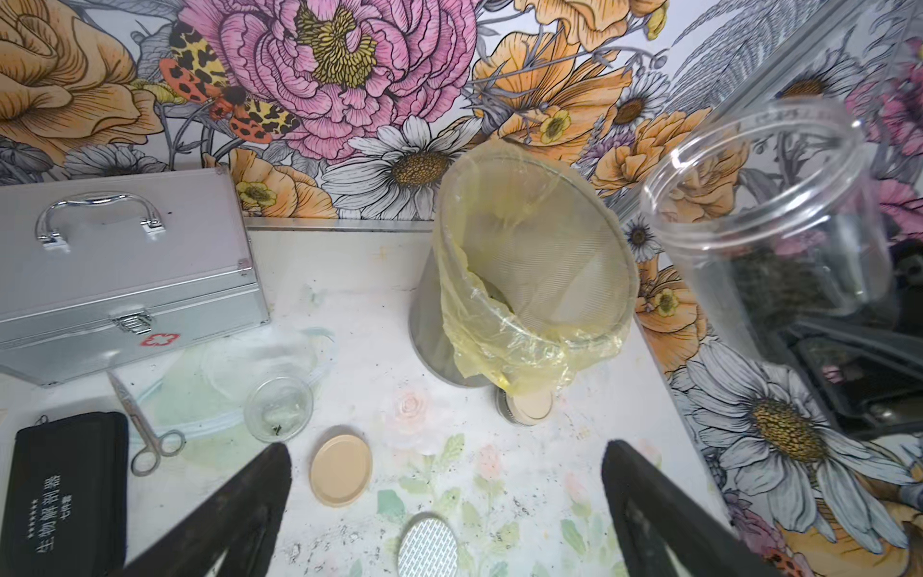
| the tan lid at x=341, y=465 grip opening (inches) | 3.0 |
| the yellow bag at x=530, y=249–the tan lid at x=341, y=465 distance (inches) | 16.3 |
